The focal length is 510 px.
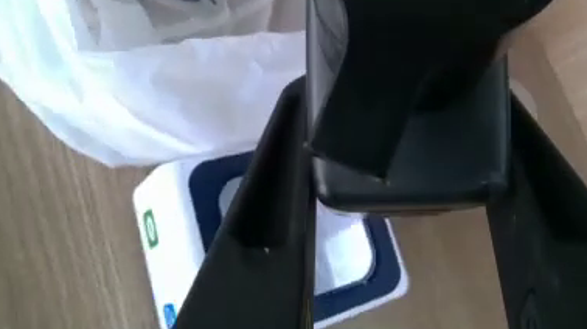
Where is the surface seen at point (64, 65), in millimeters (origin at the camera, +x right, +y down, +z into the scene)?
(-100, -44, 228)

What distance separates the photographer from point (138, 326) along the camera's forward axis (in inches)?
10.65

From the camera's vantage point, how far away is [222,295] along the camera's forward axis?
0.253 feet

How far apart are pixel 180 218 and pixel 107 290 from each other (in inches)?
2.63

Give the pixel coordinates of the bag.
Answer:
(87, 11)

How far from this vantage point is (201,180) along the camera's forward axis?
9.56 inches

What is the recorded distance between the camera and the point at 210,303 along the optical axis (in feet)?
0.25

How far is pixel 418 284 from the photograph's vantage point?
339 millimetres

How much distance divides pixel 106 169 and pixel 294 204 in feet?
0.72

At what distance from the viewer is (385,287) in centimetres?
25.3

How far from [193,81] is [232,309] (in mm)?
170

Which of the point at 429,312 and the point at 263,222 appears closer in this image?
the point at 263,222

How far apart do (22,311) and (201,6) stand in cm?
20.1

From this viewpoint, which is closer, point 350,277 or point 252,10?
point 350,277

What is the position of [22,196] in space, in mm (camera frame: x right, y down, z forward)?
(-135, 15, 267)

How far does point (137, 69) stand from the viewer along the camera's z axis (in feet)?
0.71

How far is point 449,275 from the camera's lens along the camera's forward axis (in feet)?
1.15

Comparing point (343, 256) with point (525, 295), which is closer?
point (525, 295)

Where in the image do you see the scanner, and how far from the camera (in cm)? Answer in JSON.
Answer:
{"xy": [190, 227], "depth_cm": 23.6}
